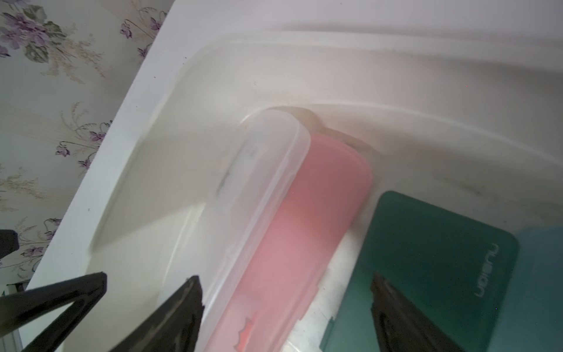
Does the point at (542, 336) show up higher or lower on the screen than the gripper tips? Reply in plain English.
The point at (542, 336) is lower in the image.
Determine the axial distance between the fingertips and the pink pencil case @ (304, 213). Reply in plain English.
The fingertips would come level with the pink pencil case @ (304, 213) after a forward move of 78mm.
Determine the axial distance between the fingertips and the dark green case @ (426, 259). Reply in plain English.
The fingertips would come level with the dark green case @ (426, 259) after a forward move of 22mm.
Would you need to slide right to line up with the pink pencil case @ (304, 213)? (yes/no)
Yes
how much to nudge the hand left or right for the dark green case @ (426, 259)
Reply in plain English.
The horizontal offset in the image from the tool tip to the dark green case @ (426, 259) is 81mm to the right.
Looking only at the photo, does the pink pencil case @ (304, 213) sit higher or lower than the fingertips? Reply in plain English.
The pink pencil case @ (304, 213) is higher in the photo.
